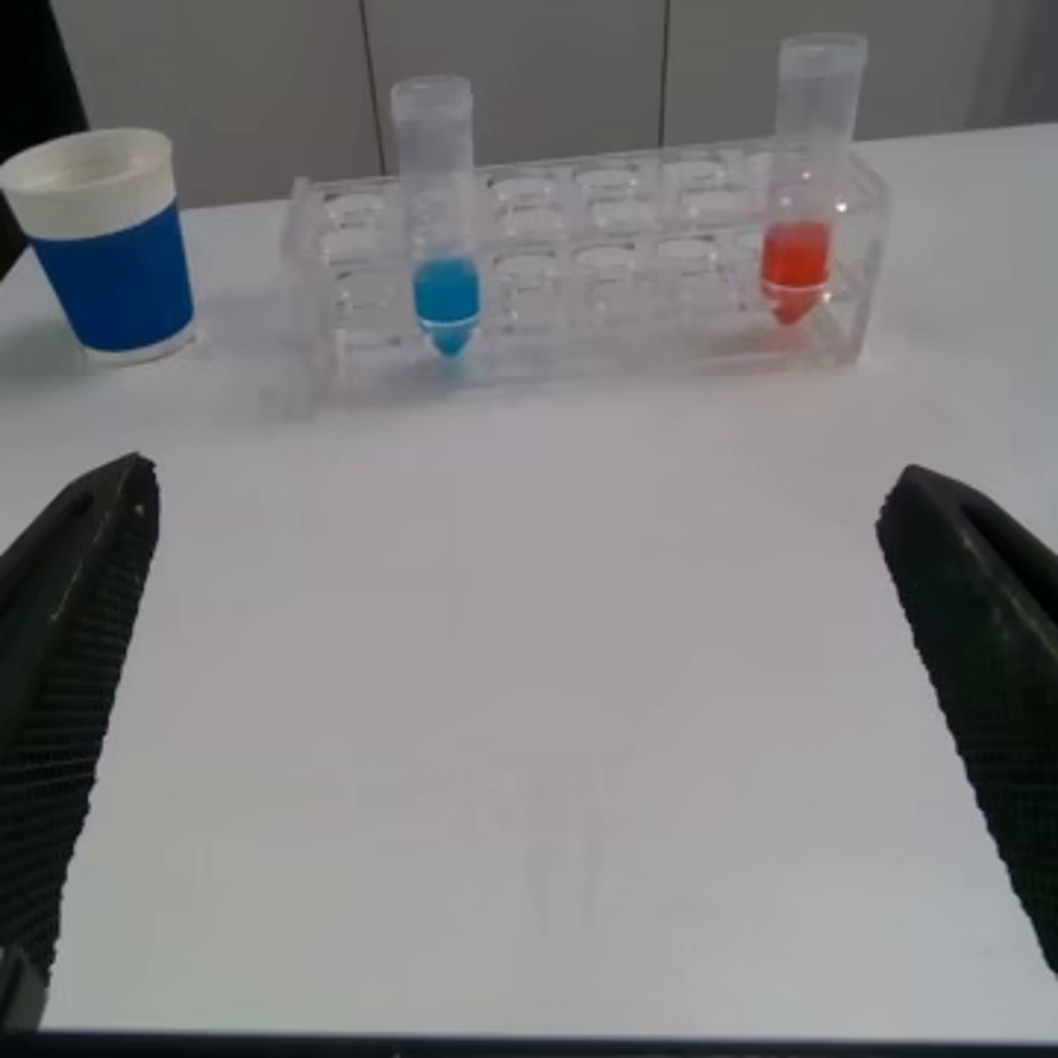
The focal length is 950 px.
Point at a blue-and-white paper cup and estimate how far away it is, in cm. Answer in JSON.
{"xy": [89, 189], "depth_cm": 40.1}
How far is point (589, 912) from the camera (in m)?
0.233
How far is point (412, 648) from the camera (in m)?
0.305
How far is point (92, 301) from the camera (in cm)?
43.8
